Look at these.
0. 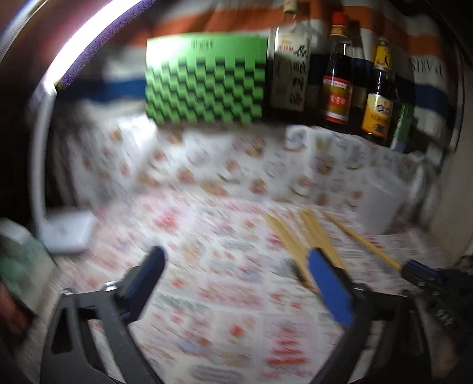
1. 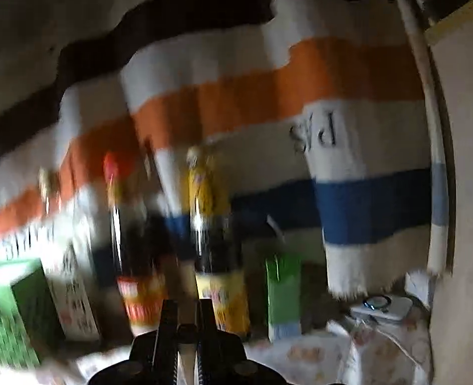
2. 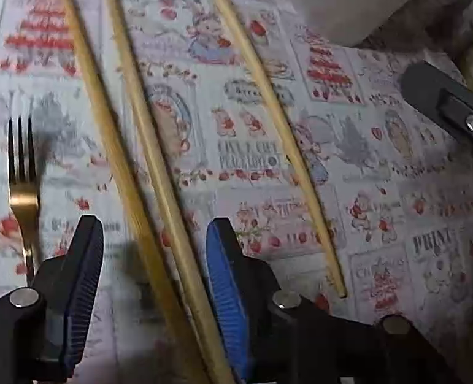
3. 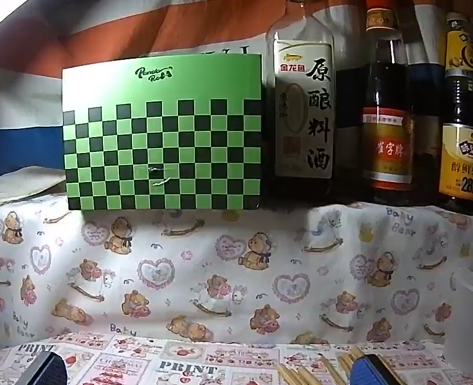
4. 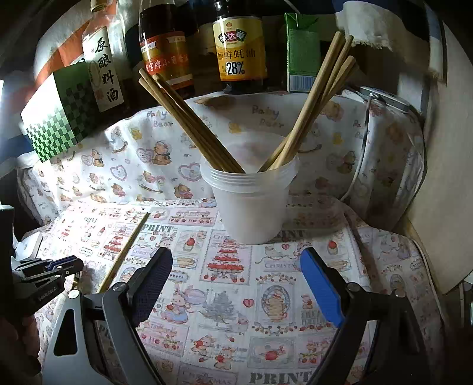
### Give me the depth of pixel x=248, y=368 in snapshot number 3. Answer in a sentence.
The distance from the camera to pixel x=248, y=368 in snapshot number 3 is 28.3 cm.

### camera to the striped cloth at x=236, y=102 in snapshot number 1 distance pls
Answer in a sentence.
The striped cloth at x=236, y=102 in snapshot number 1 appears at a camera distance of 36.4 cm.

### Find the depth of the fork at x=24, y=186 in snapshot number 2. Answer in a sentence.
Relative to the camera, the fork at x=24, y=186 in snapshot number 2 sits at a depth of 13.0 cm.

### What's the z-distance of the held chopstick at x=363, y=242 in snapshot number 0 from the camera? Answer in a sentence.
The distance from the camera to the held chopstick at x=363, y=242 in snapshot number 0 comes out to 24.9 cm.

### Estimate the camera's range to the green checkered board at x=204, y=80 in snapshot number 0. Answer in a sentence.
The green checkered board at x=204, y=80 in snapshot number 0 has a depth from the camera of 21.3 cm.

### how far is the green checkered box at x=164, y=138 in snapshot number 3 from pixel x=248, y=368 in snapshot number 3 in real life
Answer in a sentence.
From pixel x=248, y=368 in snapshot number 3 to the green checkered box at x=164, y=138 in snapshot number 3 it is 22.2 cm.

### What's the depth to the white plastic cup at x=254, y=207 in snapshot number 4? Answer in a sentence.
The camera is separated from the white plastic cup at x=254, y=207 in snapshot number 4 by 16.9 cm.

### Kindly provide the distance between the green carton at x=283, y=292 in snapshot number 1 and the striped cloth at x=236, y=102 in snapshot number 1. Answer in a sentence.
The distance separating the green carton at x=283, y=292 in snapshot number 1 and the striped cloth at x=236, y=102 in snapshot number 1 is roughly 23.3 cm.

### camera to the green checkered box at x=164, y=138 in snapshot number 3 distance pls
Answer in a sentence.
Relative to the camera, the green checkered box at x=164, y=138 in snapshot number 3 sits at a depth of 27.7 cm.

